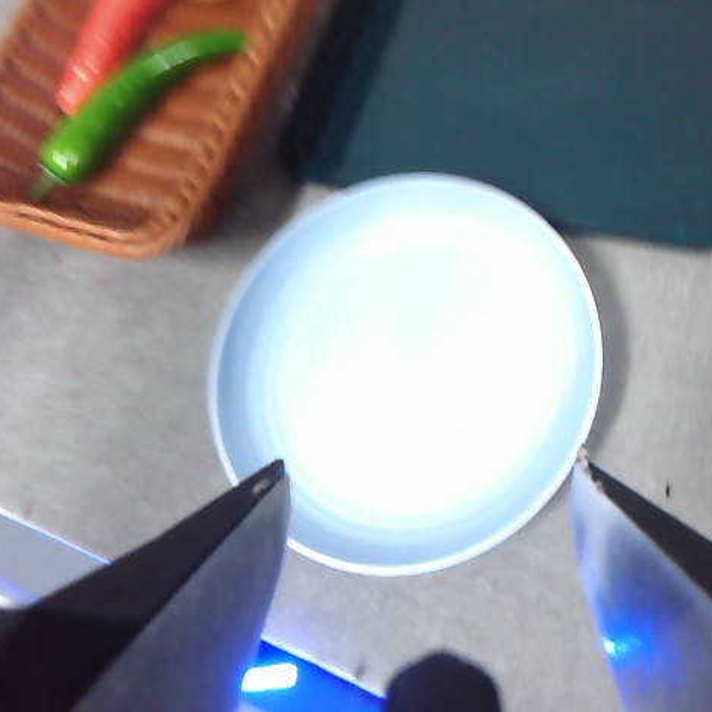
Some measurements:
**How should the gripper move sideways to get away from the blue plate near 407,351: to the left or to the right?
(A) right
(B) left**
(A)

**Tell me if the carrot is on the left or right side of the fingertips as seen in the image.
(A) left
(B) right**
(A)

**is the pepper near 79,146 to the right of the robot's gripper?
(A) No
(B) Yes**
(A)

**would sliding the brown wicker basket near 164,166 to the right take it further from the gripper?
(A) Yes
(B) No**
(B)

